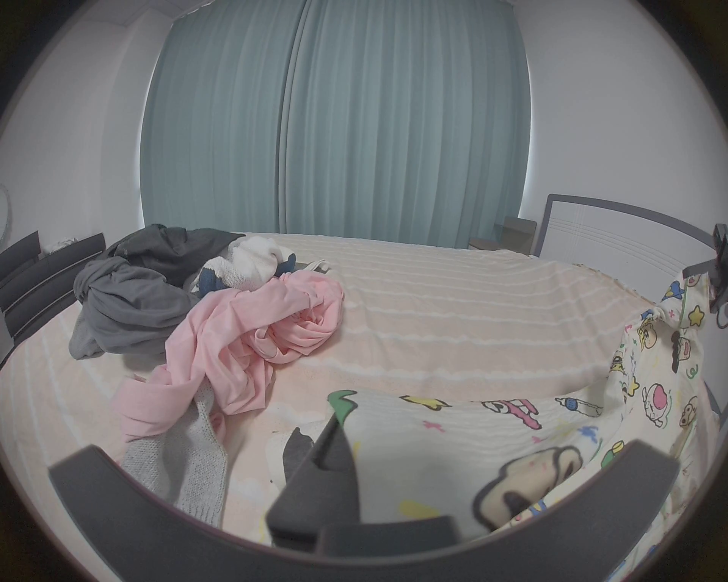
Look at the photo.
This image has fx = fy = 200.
**Question:** Could you check which is nearer to the camera, the point at x=484, y=227 or the point at x=185, y=303?
**Answer:** point at x=185, y=303

**Question:** Could you check which is nearer to the camera, the point at x=317, y=399 or the point at x=496, y=262?
**Answer:** point at x=317, y=399

**Question:** Could you check which is nearer to the camera, the point at x=350, y=294 or the point at x=261, y=416?
**Answer:** point at x=261, y=416

